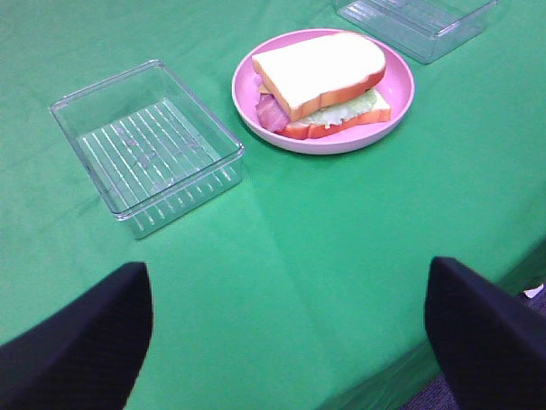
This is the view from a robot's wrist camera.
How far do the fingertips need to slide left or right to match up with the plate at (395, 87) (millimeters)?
Right 134 millimeters.
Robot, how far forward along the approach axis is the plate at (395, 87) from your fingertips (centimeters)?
Approx. 42.4 centimeters.
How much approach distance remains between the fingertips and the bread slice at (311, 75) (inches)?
Approx. 15.2 inches.
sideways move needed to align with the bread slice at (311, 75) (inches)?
Right 1.3 inches.
